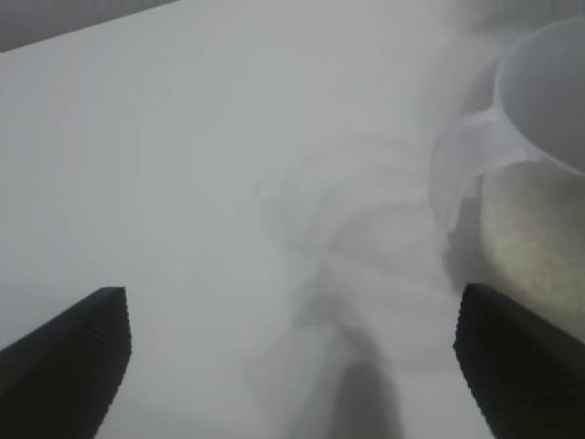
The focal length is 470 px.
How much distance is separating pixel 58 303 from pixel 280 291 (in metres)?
0.10

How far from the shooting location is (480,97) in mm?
234

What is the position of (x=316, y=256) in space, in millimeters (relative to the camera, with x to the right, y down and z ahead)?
(7, 20, 199)

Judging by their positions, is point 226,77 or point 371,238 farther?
point 226,77

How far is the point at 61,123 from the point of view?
29.1 centimetres

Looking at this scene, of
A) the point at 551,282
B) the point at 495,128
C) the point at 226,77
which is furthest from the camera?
the point at 226,77

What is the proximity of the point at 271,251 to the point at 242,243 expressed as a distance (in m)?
0.01

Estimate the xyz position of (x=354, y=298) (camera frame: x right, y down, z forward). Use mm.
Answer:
(21, 35, 185)

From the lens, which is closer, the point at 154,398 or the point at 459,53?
the point at 154,398

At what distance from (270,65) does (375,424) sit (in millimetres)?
210

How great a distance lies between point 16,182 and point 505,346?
26.0 centimetres

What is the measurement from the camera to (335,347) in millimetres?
175

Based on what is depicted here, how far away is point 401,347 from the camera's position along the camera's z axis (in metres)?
0.17

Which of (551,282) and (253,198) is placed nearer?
(551,282)

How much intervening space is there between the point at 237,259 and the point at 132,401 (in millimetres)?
67

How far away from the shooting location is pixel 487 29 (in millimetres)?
262

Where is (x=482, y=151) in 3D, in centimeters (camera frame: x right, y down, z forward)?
(8.0, -2.5, 20.8)

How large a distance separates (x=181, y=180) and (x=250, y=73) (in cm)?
8.9

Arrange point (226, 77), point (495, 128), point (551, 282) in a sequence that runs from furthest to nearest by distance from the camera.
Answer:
point (226, 77) > point (495, 128) > point (551, 282)

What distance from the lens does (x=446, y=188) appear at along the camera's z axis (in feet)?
0.68

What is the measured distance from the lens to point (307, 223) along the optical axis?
0.687 ft

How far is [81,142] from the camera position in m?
0.28

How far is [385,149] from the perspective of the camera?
0.23m
